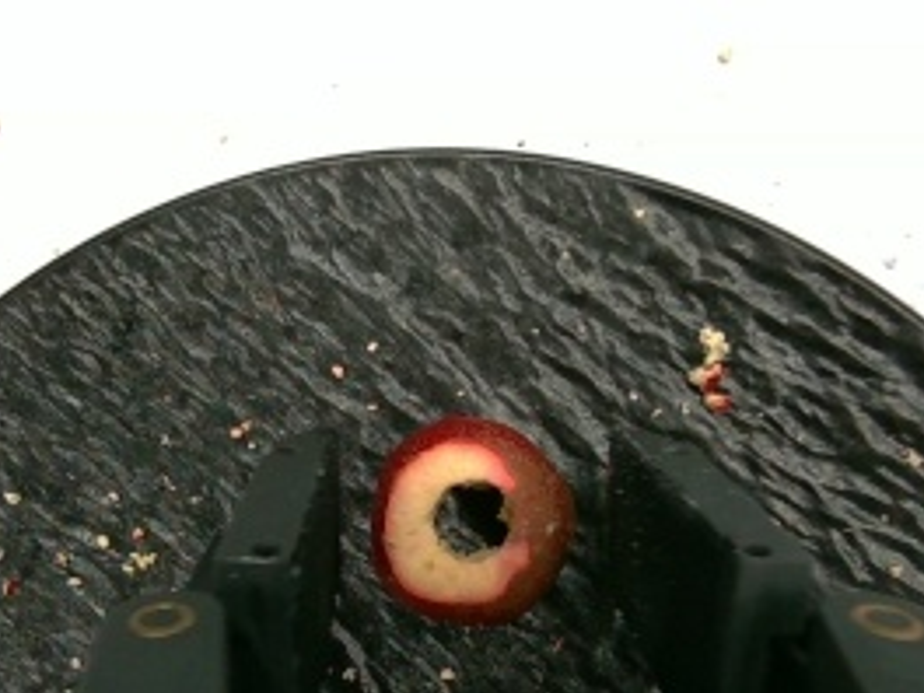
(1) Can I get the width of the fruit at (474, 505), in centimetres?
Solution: 2.7 centimetres
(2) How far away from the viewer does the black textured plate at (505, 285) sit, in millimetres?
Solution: 120 millimetres
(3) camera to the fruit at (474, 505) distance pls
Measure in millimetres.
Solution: 105 millimetres
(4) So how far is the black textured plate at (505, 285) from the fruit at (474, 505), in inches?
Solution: 1.4 inches
